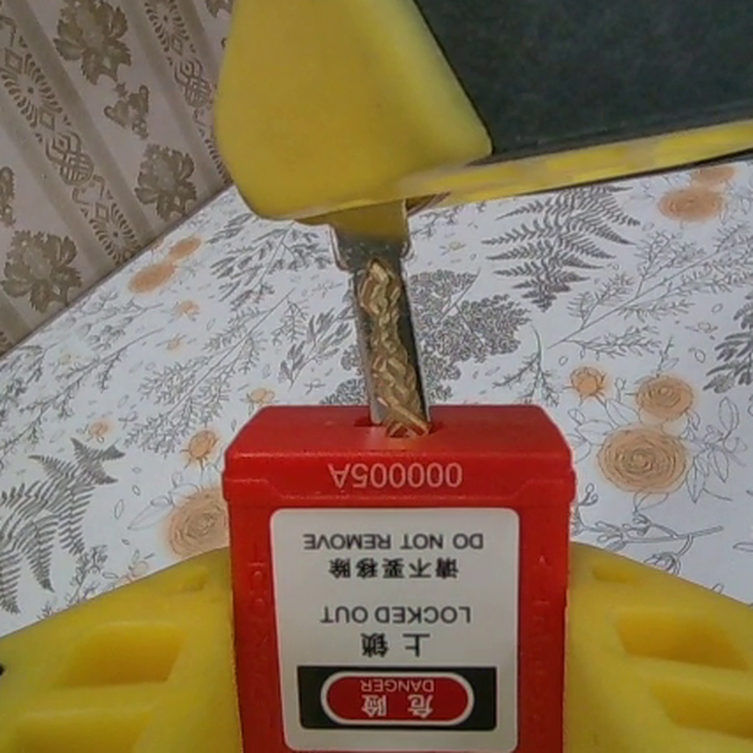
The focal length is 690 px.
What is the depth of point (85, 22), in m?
0.55
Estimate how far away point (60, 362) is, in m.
0.50
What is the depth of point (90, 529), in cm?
37.1
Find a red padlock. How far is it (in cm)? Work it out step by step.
Location: (401, 563)
Edges: (233, 579), (566, 579)
Size in the image = 566 - 233 = 333 px
Physical size ≈ 3.7 cm
Distance = focal length × physical size / size in the image = 690 × 3.7 / 333 = 7.7 cm
